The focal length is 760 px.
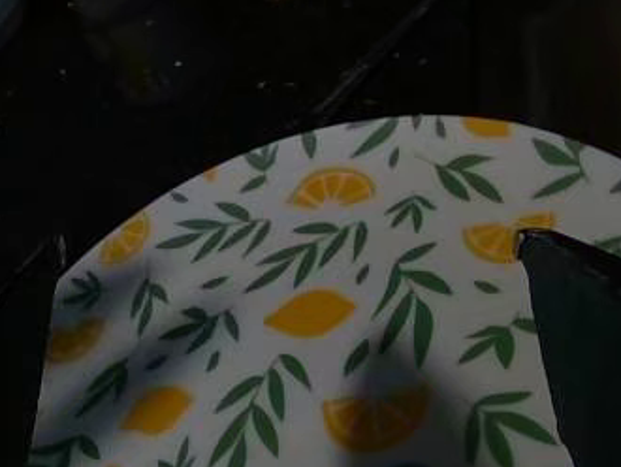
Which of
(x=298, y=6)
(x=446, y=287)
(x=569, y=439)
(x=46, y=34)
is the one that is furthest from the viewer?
(x=46, y=34)

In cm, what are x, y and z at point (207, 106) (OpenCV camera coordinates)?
(-4.0, -4.9, 28.6)

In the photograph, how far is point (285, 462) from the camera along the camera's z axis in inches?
6.37

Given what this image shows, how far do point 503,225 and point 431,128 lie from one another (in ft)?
0.130

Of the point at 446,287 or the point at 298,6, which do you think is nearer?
the point at 446,287

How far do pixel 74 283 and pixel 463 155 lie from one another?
118 millimetres

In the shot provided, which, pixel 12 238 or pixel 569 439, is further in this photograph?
pixel 12 238

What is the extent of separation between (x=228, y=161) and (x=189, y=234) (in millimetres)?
28

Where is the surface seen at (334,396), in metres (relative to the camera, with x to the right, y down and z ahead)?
(0.004, 0.034, 0.169)

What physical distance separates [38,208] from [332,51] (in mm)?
124

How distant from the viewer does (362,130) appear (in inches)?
8.74

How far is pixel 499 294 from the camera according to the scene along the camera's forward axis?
0.173 m

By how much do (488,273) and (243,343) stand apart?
6.0 centimetres

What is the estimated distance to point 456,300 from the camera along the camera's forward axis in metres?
0.175

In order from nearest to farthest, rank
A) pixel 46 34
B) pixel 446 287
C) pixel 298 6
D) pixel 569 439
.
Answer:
pixel 569 439 → pixel 446 287 → pixel 298 6 → pixel 46 34

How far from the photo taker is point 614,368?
0.087 meters

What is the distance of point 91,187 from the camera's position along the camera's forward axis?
27.6 cm

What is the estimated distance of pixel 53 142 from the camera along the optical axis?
0.315 meters

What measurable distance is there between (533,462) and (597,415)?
0.181 feet

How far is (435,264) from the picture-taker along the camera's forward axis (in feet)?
0.609

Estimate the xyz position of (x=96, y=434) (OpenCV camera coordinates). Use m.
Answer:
(-0.052, 0.048, 0.187)

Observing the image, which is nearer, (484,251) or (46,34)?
(484,251)

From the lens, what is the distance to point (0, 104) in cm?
37.1
